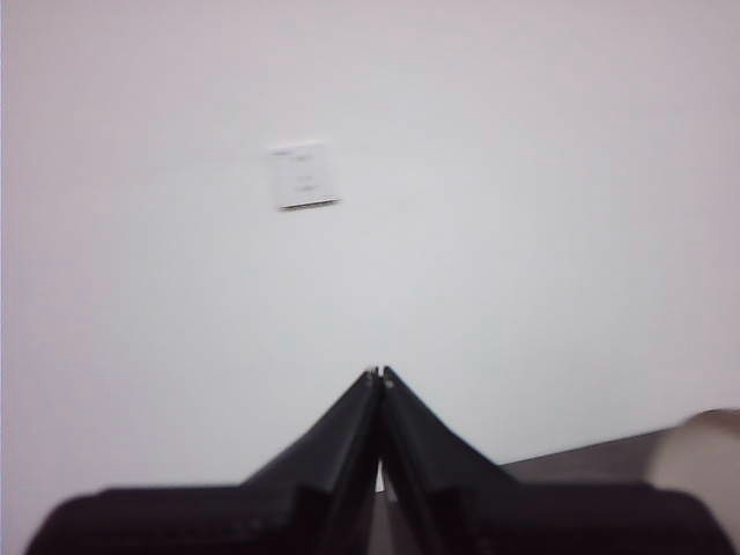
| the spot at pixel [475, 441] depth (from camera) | 816 millimetres |
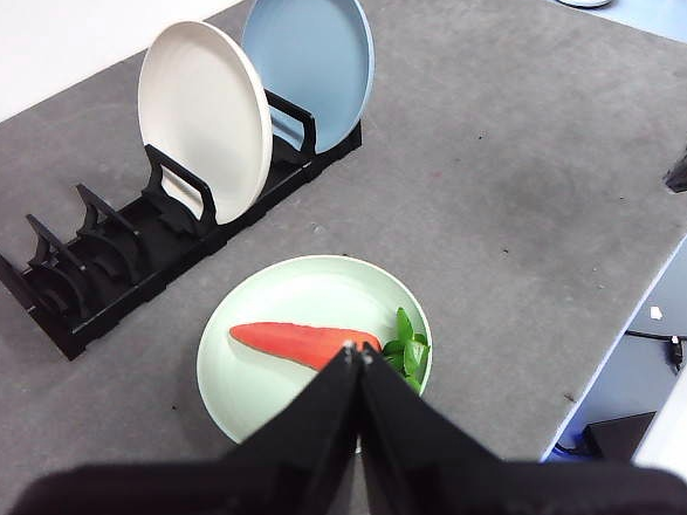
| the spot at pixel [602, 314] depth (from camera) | 487 millimetres |
